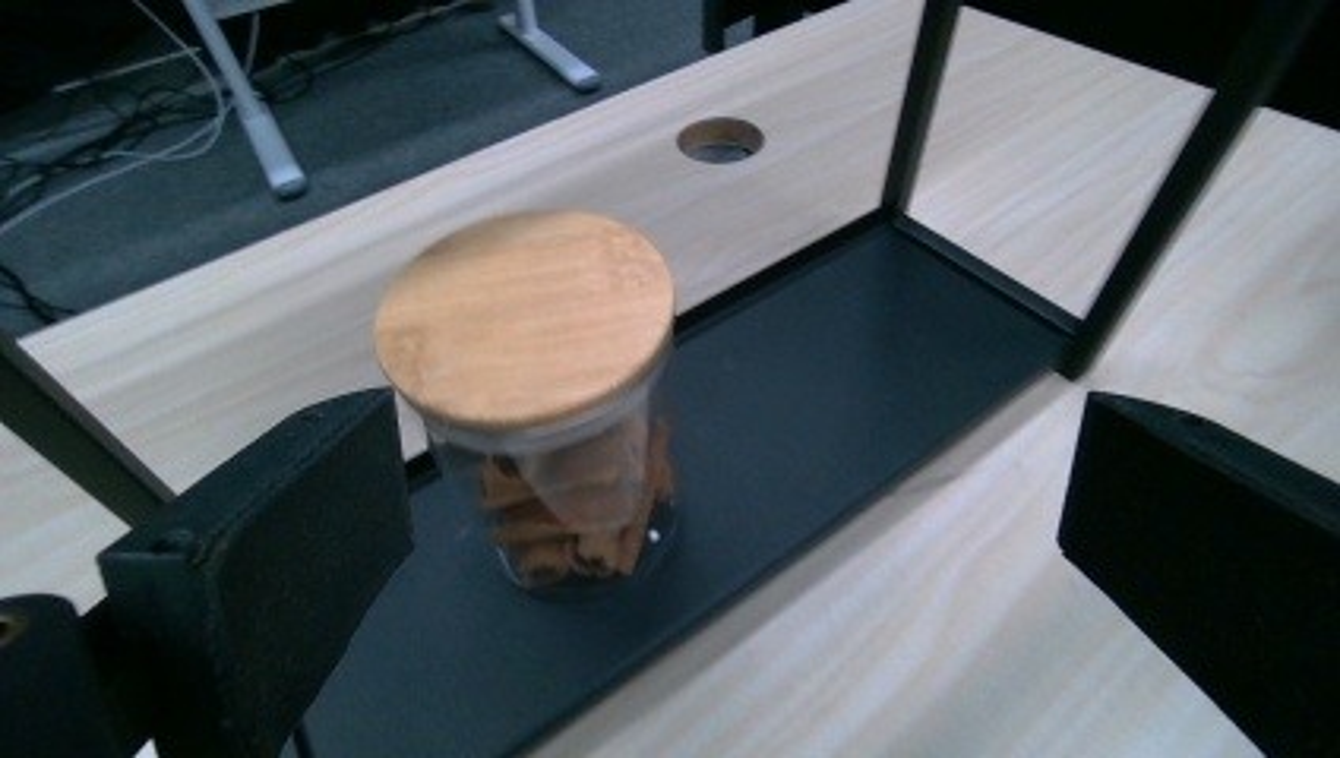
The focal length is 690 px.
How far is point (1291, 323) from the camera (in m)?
0.279
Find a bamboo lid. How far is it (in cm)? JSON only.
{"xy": [529, 307], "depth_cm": 15.2}
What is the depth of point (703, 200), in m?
0.356
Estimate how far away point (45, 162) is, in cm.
162.5
